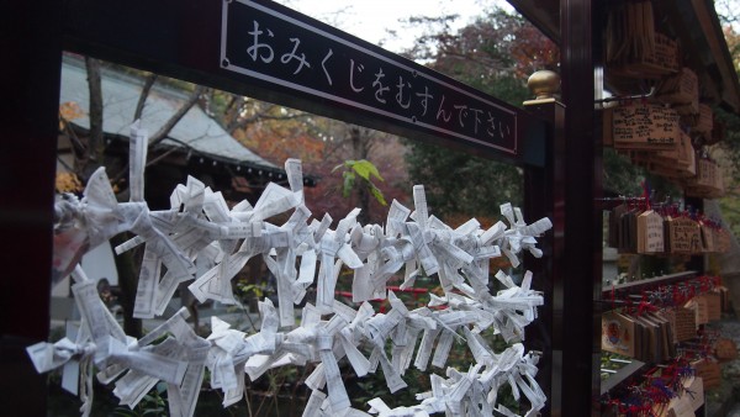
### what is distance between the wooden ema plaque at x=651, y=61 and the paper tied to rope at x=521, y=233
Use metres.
0.641 metres

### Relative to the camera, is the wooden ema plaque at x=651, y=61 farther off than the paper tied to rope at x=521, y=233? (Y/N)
Y

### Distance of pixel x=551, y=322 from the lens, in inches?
48.4 inches

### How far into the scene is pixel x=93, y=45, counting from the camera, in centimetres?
82.1 centimetres

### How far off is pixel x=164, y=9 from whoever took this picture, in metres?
0.854 metres

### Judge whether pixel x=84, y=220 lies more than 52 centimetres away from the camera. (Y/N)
Y

